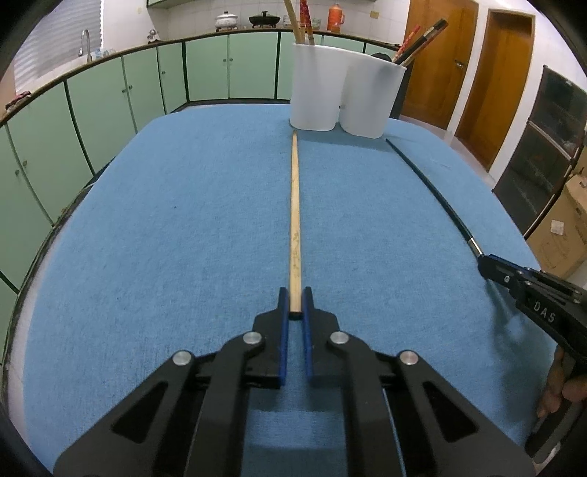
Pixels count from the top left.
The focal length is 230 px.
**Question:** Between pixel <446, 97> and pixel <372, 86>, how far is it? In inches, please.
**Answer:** About 115.6 inches.

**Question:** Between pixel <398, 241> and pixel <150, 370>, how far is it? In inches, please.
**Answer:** About 7.7 inches.

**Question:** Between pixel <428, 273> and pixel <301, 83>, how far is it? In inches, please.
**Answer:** About 10.1 inches.

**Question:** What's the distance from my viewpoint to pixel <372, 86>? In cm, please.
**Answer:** Roughly 23.1 centimeters.

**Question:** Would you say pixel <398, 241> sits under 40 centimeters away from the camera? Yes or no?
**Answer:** Yes.

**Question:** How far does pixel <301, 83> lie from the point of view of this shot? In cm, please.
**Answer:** About 23.5 centimeters.

